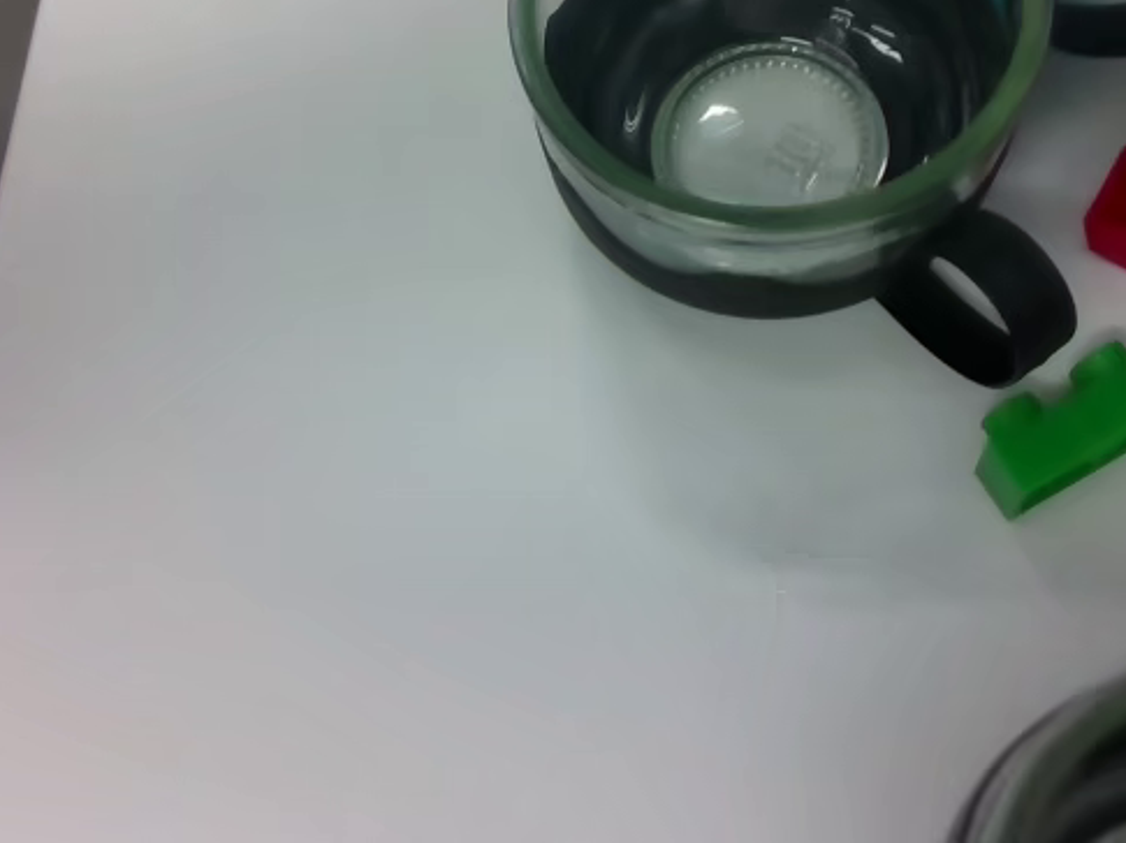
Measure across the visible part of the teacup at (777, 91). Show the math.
Actual span ~ 6.8 cm
Edges: (534, 107), (1036, 75)
Span in pixels = sqrt((1036 - 534)**2 + (107 - 75)**2) = 503 px
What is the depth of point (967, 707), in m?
0.206
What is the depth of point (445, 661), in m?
0.216
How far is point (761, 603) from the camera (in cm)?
21.4
